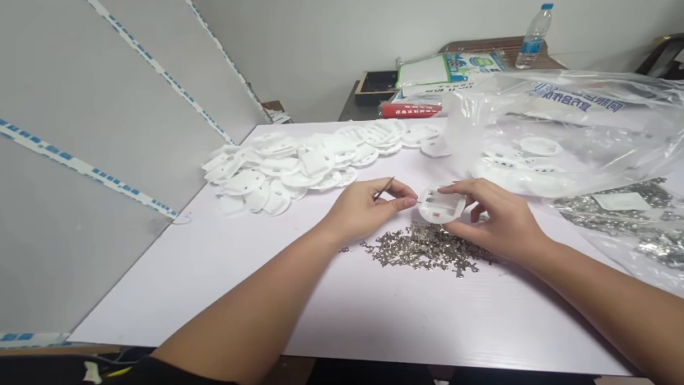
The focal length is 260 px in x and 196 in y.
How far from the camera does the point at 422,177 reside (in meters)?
0.434

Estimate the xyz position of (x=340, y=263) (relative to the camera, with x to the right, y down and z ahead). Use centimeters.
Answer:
(0.0, 12.5, 34.4)

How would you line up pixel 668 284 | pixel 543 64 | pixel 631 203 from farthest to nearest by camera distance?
pixel 543 64
pixel 631 203
pixel 668 284

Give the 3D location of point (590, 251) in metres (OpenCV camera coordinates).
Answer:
(0.310, 0.099, 0.281)

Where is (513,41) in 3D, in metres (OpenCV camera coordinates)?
(0.718, -0.842, 0.994)

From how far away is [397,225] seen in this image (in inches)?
14.55

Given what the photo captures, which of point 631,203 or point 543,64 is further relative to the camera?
point 543,64

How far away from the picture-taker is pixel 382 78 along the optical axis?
1.102 m

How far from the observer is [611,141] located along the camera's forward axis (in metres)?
0.357

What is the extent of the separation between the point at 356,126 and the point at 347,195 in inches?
10.82

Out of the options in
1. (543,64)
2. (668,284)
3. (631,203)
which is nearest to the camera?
(668,284)

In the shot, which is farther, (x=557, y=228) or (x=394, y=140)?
(x=394, y=140)

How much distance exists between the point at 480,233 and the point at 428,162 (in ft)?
0.814

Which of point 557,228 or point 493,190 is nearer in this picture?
point 493,190

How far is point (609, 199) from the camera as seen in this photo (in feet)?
1.066

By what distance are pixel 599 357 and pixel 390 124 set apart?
49.1cm

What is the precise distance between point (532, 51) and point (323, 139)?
0.909m

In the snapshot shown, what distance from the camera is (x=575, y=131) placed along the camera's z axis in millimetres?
404

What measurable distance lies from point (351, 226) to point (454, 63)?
39.59 inches

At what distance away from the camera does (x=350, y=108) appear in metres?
0.953

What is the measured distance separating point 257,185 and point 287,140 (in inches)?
4.58

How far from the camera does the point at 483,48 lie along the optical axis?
0.986m

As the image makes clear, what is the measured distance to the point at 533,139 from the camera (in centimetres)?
43.9
